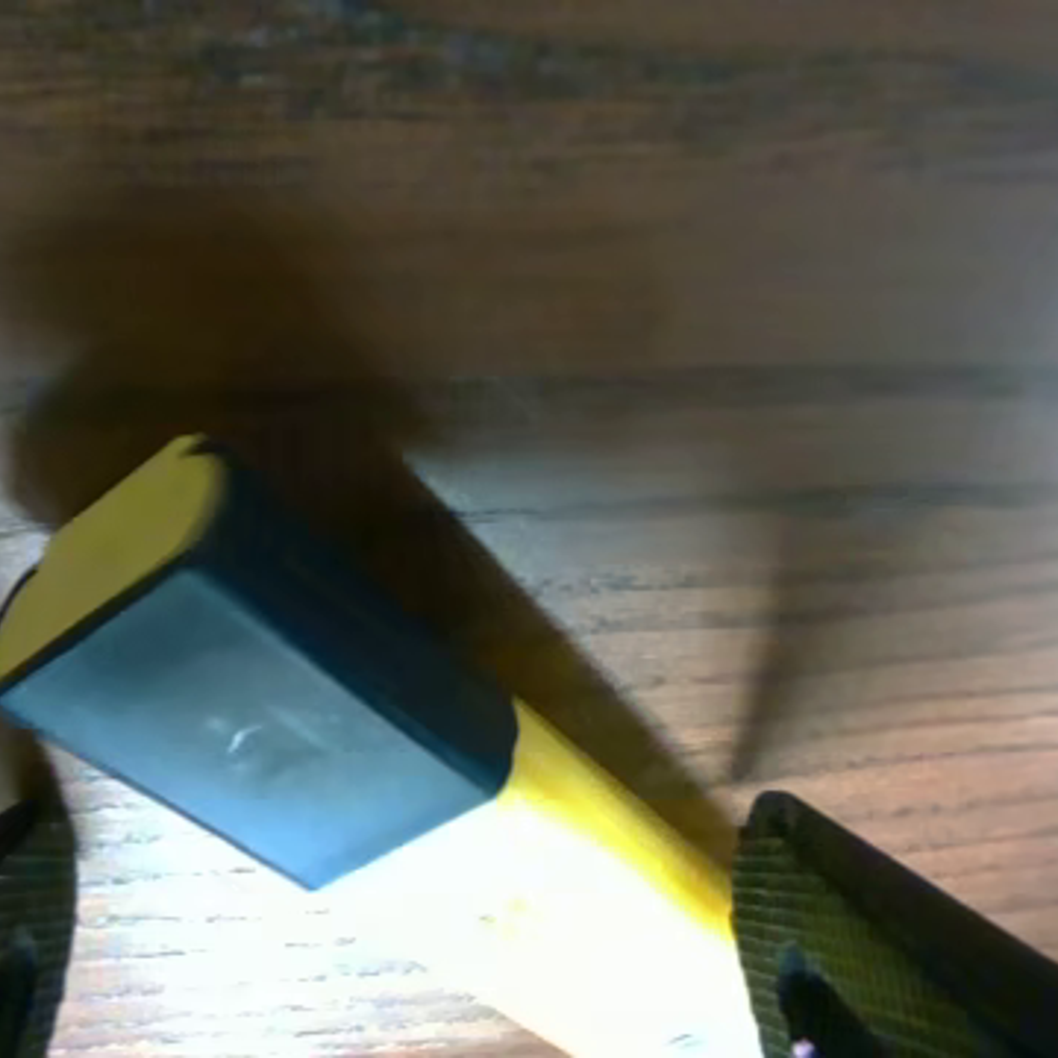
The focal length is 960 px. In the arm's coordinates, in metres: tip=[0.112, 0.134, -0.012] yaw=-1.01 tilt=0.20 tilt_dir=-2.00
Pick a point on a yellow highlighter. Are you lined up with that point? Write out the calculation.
Yellow highlighter: at (204, 656)
Spot straight below the gripper: (392, 875)
Offset right in the image ~ -0.014 m
Offset up in the image ~ 0.040 m
Image right, in the arm's axes = (cos(yaw), sin(yaw)) = (cos(-1.01), sin(-1.01)) = (0.532, -0.847)
Image up, in the arm's axes = (-sin(yaw), cos(yaw)) = (0.847, 0.532)
Move = offset right * image right + offset up * image up = -0.014 * (0.532, -0.847) + 0.040 * (0.847, 0.532) = (0.026, 0.033) m
Goal = tip + move = (0.112, 0.134) + (0.026, 0.033) = (0.138, 0.167) m
Distance to move = sqrt(0.026**2 + 0.033**2) = 0.042 m
Lined up (within 0.02 m)? 0.042 >= 0.02, so no
